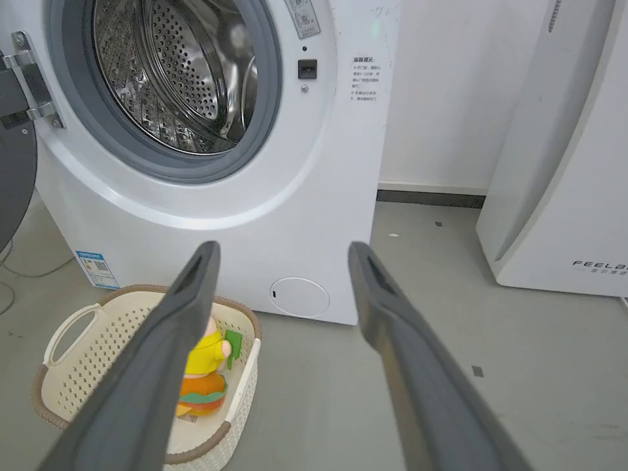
machine (x, y) = x=252, y=216
sensor-to-surface at x=525, y=148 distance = 0.649 metres
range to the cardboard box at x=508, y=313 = Not in the image
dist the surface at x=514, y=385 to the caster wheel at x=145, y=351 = Not in the image
